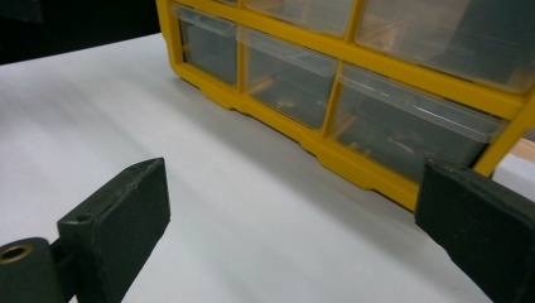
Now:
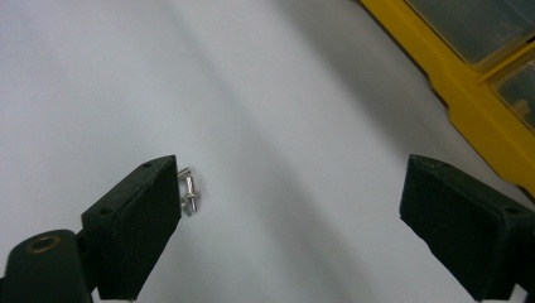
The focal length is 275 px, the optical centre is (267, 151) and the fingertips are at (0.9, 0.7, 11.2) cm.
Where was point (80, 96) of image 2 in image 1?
[65, 195]
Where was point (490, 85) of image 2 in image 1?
[330, 137]
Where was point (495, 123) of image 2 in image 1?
[342, 156]
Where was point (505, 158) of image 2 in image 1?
[357, 175]
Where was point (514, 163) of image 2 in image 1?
[362, 176]
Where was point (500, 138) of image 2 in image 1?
[349, 164]
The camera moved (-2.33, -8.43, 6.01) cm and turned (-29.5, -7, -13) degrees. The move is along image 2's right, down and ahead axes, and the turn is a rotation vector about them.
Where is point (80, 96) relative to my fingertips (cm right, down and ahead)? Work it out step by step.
In image 1: (65, 195)
Lens distortion: small
Corrected for the turn = (65, 195) rotated by (29.5, 7, 13) degrees = (109, 7)
Shift in y = 7 - 96 = -89 px
Pixels from centre = 7 - 151 = -144 px
Depth = (focal length · move down - pixels from centre · move ahead) / shift = (275 · (-8.43) - (-144) · 6.01) / (-89) = (-2318.25 - (-865.44)) / (-89) = -1452.81 / (-89) = 16.3 cm
Right of the camera = (x - centre x) · depth / focal length = (80 - 267) · 16.3 / 275 = -11.1 cm
Down from the camera = (y - centre y) · depth / focal length = (96 - 151) · 16.3 / 275 = -3.3 cm
From the fingertips = (right, down, depth) - fingertips = (-11.1, -3.3, 16.3) - (0.9, 0.7, 11.2) = (-12.0, -4.0, 5.1) cm
Would the fingertips close on that exact spot? no
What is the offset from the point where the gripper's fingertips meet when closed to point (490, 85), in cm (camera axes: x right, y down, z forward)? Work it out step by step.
In image 1: (330, 137)
Lens distortion: small
Corrected for the turn = (330, 137) rotated by (29.5, 7, 13) degrees = (401, -2)
Shift in x = 401 - 490 = -89 px
Pixels from centre = 401 - 267 = 134 px
Depth = (focal length · move right - pixels from centre · move ahead) / shift = (275 · (-2.33) - 134 · 6.01) / (-89) = (-640.75 - 805.34) / (-89) = -1446.09 / (-89) = 16.2 cm
Right of the camera ≈ 13.3 cm
Down from the camera ≈ -4.0 cm
From the fingertips = (right, down, depth) - fingertips = (13.3, -4.0, 16.2) - (0.9, 0.7, 11.2) = (12.4, -4.7, 5.0) cm
Would the fingertips close on that exact spot? no
